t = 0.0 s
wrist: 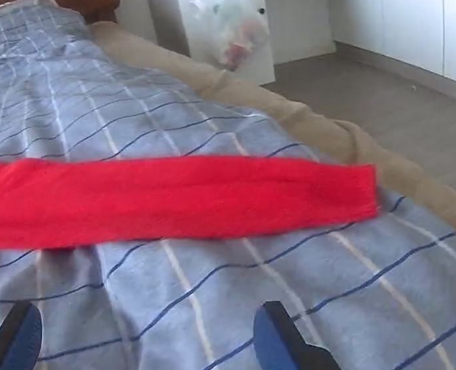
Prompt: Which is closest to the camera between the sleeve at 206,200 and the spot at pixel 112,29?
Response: the sleeve at 206,200

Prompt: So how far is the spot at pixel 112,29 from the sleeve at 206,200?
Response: 1.411 metres

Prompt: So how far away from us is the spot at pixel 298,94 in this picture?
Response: 1.933 metres

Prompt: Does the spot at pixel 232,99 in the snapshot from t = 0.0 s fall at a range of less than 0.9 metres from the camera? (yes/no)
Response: yes

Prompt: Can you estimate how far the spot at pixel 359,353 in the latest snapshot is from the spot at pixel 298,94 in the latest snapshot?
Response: 1.865 metres

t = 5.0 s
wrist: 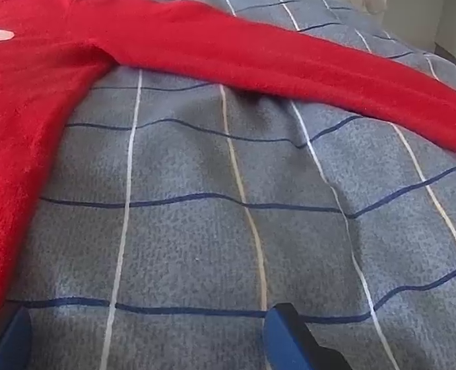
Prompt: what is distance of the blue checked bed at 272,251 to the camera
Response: 0.146 metres

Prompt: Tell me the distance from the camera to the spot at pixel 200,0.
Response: 0.375 metres

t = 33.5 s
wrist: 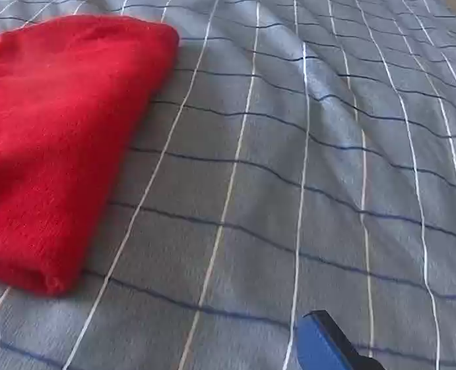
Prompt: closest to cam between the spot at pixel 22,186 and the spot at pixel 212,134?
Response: the spot at pixel 22,186

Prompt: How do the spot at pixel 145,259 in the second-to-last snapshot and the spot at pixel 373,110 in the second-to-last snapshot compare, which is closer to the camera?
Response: the spot at pixel 145,259 in the second-to-last snapshot

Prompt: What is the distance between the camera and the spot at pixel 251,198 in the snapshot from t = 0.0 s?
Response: 0.272 metres

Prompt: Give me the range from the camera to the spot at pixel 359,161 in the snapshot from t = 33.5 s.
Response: 0.292 metres

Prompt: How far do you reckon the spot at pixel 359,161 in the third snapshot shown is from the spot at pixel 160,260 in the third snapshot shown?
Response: 0.166 metres

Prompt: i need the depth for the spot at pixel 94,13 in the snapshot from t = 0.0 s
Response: 1.674 metres

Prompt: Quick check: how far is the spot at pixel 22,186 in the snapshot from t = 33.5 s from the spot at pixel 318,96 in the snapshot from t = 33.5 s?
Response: 0.245 metres

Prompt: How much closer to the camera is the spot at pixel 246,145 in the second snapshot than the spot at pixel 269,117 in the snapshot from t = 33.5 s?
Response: 0.103 metres

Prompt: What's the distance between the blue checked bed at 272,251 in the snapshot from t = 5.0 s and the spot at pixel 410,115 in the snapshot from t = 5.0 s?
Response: 0.138 metres

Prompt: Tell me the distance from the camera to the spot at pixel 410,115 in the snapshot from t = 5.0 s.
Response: 0.223 metres

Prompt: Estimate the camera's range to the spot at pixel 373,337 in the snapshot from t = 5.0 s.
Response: 0.132 metres

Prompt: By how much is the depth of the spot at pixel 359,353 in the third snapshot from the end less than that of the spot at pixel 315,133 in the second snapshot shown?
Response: 0.056 metres

